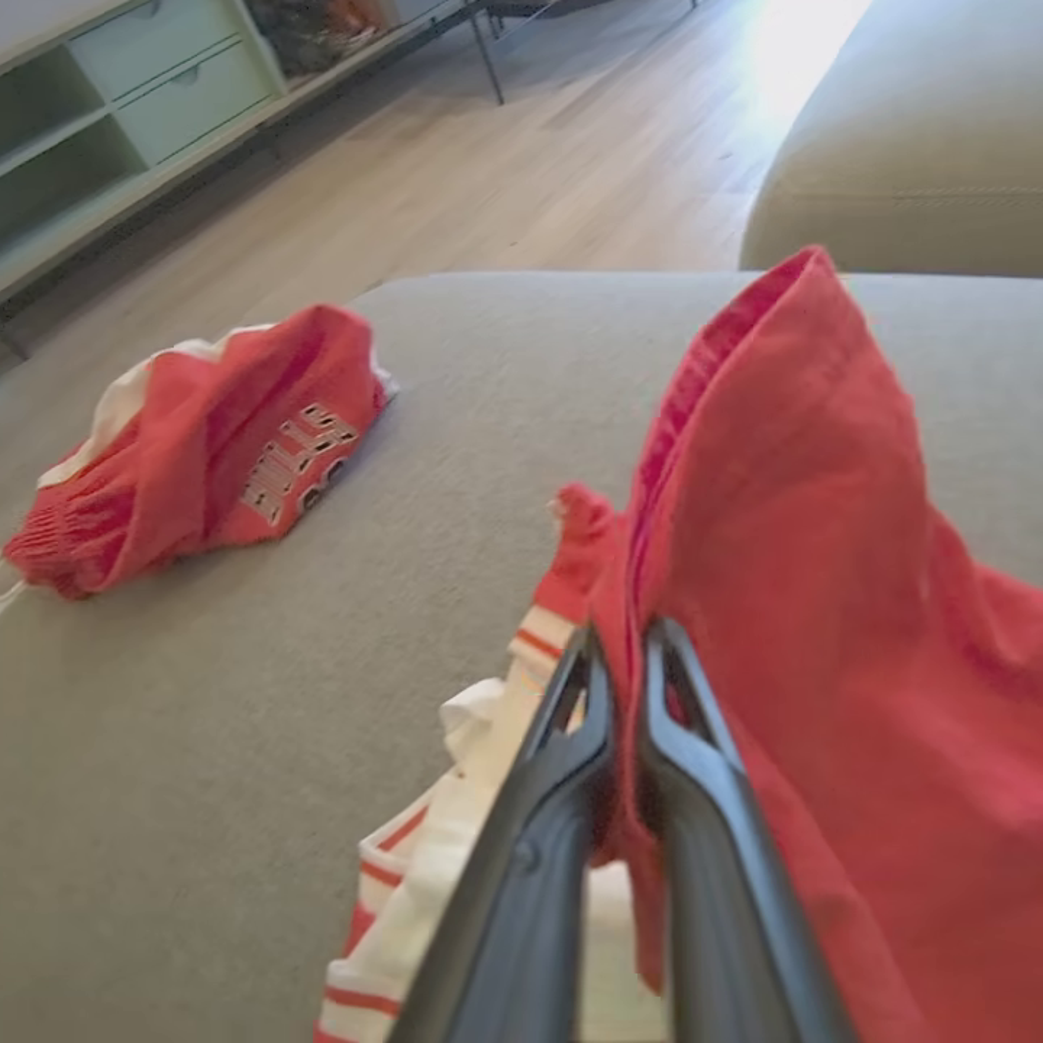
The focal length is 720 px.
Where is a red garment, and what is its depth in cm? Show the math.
Location: (249, 410)
Endpoints: (37, 500), (387, 393)
Span in pixels = sqrt((387 - 37)^2 + (500 - 393)^2) = 366 px
Real span: about 16.6 cm
Distance from the camera = focal length * real span / span in pixels = 720 * 16.6 / 366 = 32.7 cm
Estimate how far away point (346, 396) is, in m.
0.347
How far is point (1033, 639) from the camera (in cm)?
18.1
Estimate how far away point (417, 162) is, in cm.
184.9
